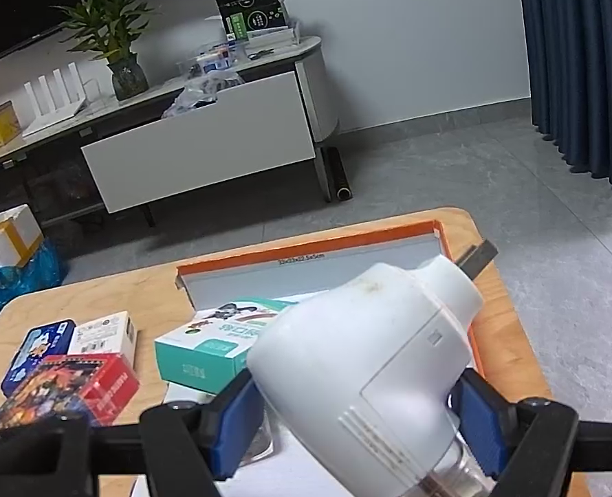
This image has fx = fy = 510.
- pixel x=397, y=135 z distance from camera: 1.78 m
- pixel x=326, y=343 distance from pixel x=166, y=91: 1.35 m
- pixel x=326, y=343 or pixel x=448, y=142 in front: pixel x=326, y=343
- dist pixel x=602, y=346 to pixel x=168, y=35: 1.54 m
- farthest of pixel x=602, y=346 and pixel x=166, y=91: pixel x=166, y=91
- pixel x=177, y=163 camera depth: 1.32 m
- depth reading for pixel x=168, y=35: 1.57 m
